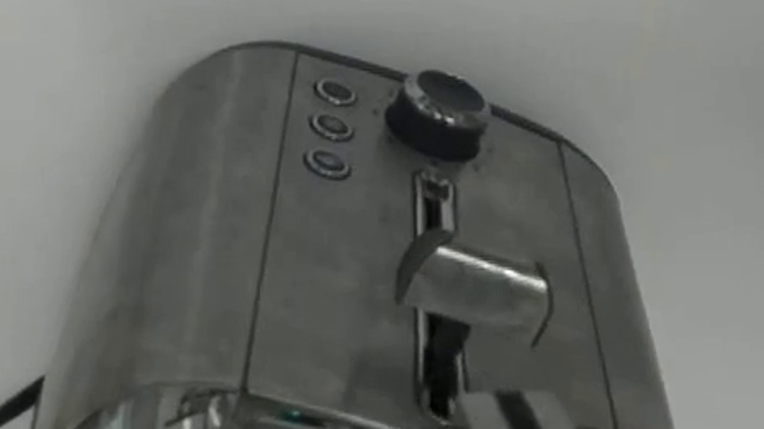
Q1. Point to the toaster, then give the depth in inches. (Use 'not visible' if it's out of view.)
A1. x=316, y=325, 9.7 inches

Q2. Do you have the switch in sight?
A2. yes

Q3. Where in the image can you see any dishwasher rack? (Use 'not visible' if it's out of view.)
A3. not visible

